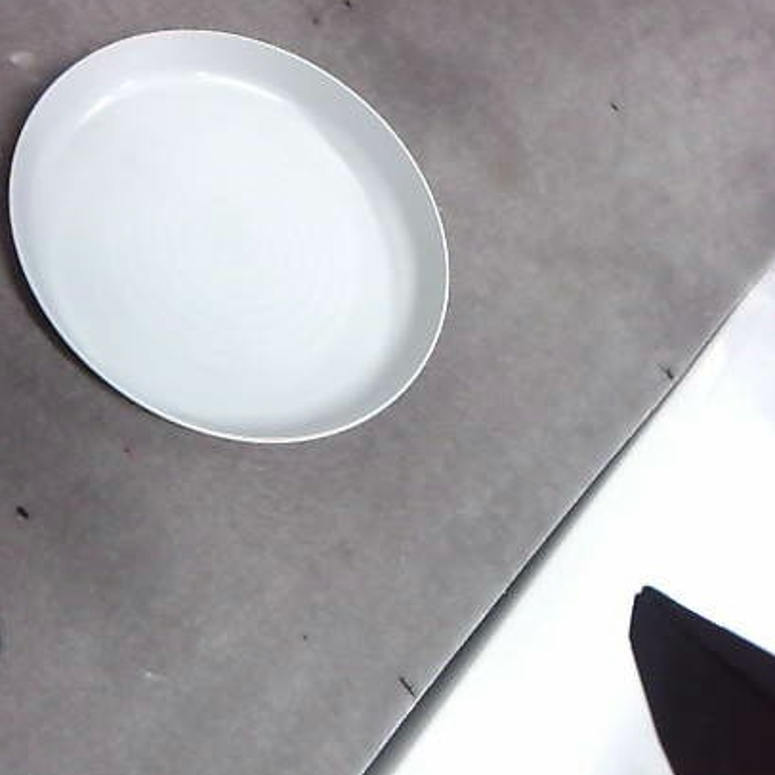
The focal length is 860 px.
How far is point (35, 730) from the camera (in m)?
0.286
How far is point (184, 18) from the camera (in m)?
0.401
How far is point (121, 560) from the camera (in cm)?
31.3
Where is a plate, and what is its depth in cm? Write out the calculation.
Location: (230, 230)
Edges: (66, 73), (393, 400)
Apparent size = sqrt((393 - 66)^2 + (400 - 73)^2) = 462 px
Real size: about 18.7 cm
Distance = focal length * real size / apparent size = 860 * 18.7 / 462 = 34.8 cm
